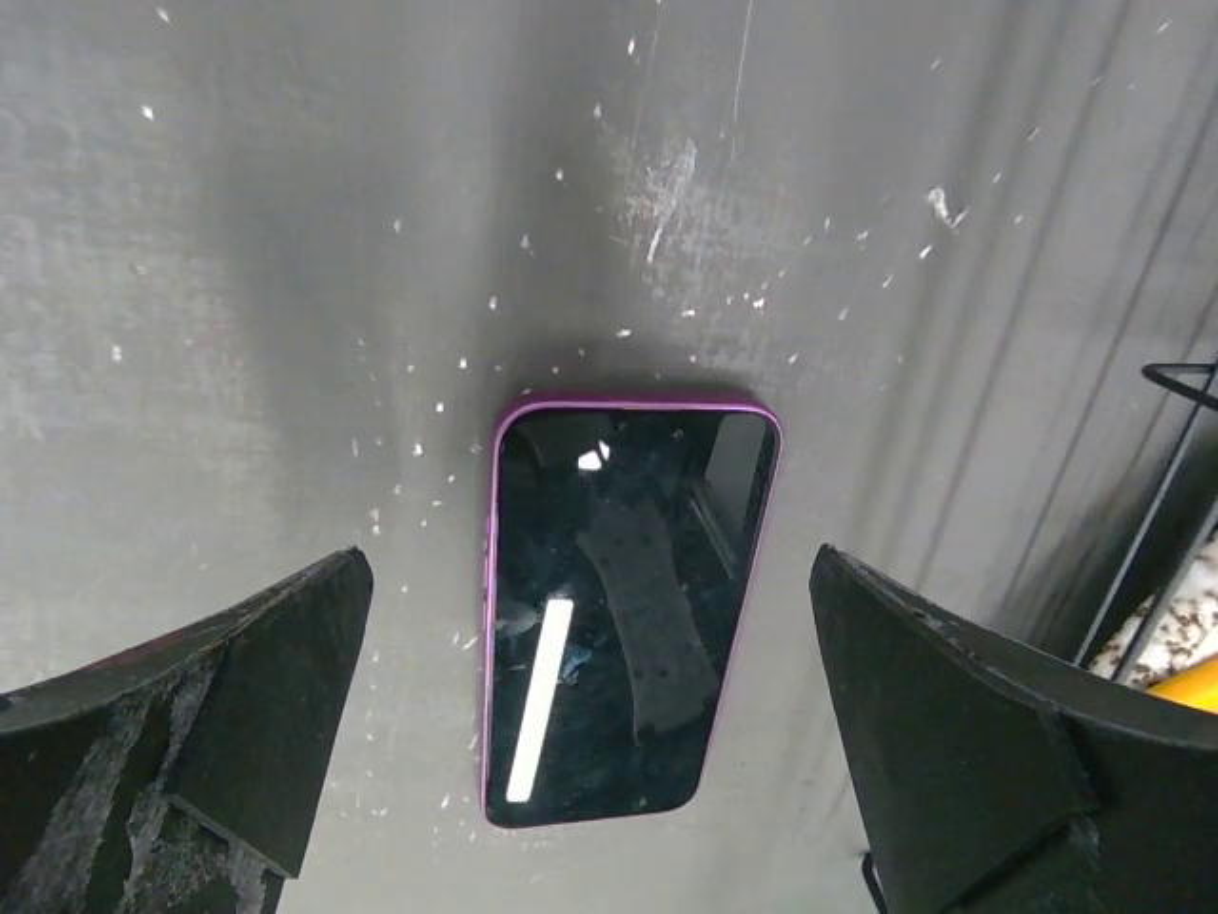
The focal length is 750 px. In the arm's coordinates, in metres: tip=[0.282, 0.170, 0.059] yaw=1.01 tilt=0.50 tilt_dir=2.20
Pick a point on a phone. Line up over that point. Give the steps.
Phone: at (628, 503)
Spot straight below the gripper: (563, 493)
Gap right in the picture ≈ 0.016 m
Gap up in the picture ≈ -0.004 m
Picture right, in the arm's axes = (cos(yaw), sin(yaw)) = (cos(1.01), sin(1.01)) = (0.532, 0.847)
Picture up, in the arm's axes = (-sin(yaw), cos(yaw)) = (-0.847, 0.532)
Move = gap right × picture right + gap up × picture up = 0.016 × (0.532, 0.847) + (-0.004) × (-0.847, 0.532) = (0.012, 0.011) m
Goal = tip + move = (0.282, 0.170) + (0.012, 0.011) = (0.294, 0.181) m
Distance to move = √(0.012² + 0.011²) = 0.016 m
Lined up before moving (within 0.02 m)? 0.016 < 0.02, so yes
